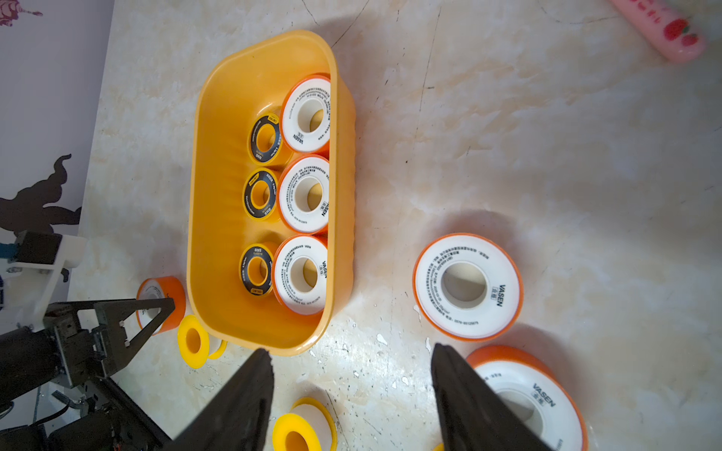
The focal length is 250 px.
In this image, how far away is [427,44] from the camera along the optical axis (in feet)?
0.750

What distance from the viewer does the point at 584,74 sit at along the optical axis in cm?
17.9

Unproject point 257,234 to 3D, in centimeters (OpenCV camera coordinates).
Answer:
(-11.1, 1.8, 29.4)

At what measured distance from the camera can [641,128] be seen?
0.165 meters

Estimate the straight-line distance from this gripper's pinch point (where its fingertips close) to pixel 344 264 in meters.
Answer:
0.114

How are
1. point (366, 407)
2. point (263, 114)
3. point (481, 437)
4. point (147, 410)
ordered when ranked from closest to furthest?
1. point (481, 437)
2. point (366, 407)
3. point (263, 114)
4. point (147, 410)

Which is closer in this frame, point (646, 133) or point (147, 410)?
point (646, 133)

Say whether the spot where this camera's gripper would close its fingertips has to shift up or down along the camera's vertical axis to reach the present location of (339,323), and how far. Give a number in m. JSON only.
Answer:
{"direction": "down", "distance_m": 0.046}

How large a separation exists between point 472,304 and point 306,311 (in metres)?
0.142

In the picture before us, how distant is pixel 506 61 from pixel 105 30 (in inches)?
29.38

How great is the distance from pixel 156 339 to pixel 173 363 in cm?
4.8

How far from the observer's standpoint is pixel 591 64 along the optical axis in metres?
0.178

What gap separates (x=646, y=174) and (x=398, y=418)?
0.813 ft

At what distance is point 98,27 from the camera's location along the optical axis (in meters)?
0.510

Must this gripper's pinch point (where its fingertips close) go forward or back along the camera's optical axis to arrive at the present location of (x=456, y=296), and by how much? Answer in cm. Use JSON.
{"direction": "forward", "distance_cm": 11.1}

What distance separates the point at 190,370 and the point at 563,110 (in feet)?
1.577

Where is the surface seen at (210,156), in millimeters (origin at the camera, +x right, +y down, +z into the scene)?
(-152, -61, 270)

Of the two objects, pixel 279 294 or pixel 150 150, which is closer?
pixel 279 294

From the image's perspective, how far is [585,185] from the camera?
0.575ft

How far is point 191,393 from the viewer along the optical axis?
33.4 centimetres

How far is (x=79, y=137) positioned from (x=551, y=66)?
2.595 feet

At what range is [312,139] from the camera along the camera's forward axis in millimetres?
244

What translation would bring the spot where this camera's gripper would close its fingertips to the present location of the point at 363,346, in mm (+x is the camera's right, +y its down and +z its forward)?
(9, 62, 142)

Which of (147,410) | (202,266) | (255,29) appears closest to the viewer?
(202,266)

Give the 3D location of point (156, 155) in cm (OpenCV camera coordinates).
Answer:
(-31.2, -9.2, 40.1)

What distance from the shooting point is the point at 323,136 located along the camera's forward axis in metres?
0.240

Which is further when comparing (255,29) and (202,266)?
(255,29)
